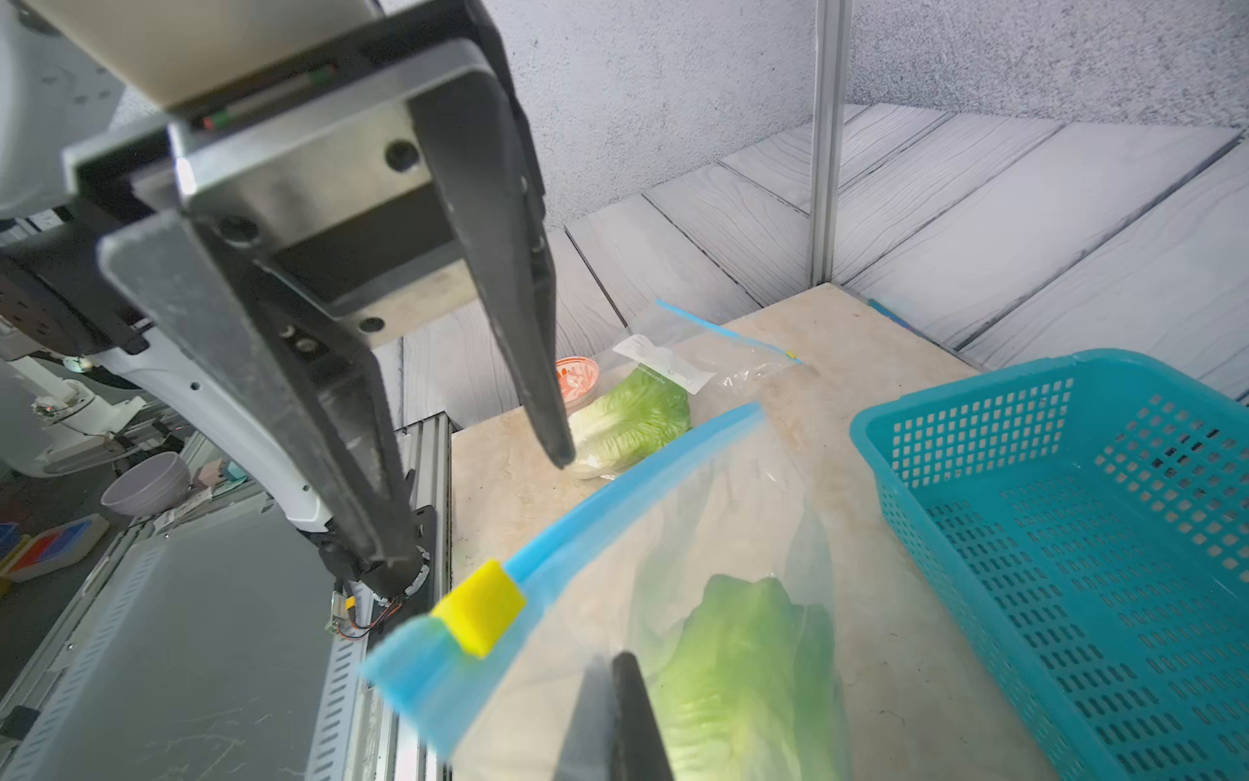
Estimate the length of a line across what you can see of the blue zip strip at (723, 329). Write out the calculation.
True span ≈ 24.2 cm
Edge pixels: (655, 302), (803, 362)
Apparent span = √((803 - 655)² + (362 - 302)²) = 160 px
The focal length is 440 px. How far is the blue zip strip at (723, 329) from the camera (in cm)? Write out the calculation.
Distance from the camera = focal length · true span / apparent span = 440 · 24.2 / 160 = 66.5 cm
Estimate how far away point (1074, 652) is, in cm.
32.2
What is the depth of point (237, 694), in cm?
46.5
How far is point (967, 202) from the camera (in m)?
0.514
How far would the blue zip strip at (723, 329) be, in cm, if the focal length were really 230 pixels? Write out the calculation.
Distance from the camera = focal length · true span / apparent span = 230 · 24.2 / 160 = 34.8 cm
